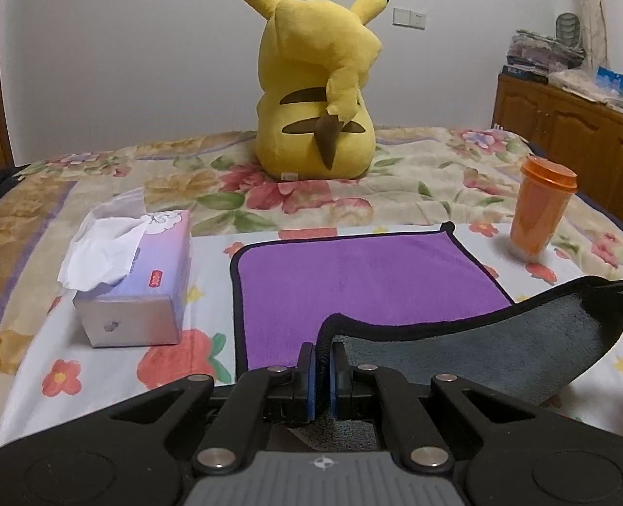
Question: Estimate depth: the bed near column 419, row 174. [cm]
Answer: 71.0

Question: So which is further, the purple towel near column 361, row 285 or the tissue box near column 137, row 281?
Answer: purple towel

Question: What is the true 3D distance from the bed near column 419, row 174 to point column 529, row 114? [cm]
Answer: 126.0

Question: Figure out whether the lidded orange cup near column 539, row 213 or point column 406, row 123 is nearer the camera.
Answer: lidded orange cup near column 539, row 213

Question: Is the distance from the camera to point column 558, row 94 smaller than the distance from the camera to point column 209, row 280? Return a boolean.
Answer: False

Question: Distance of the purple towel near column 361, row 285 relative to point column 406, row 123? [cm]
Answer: 155.7

